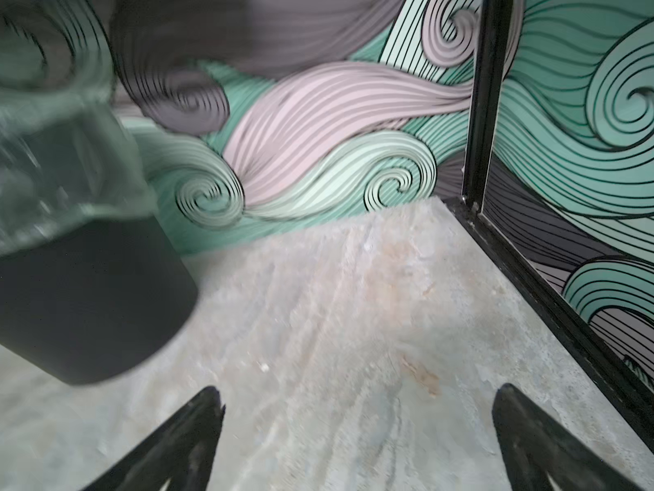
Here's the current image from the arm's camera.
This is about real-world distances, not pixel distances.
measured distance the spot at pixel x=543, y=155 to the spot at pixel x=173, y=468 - 0.433m.
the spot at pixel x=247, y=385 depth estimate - 0.316m.
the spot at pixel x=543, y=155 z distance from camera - 0.325m.
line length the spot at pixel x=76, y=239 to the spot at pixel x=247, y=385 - 0.214m.
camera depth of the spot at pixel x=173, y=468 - 0.083m.
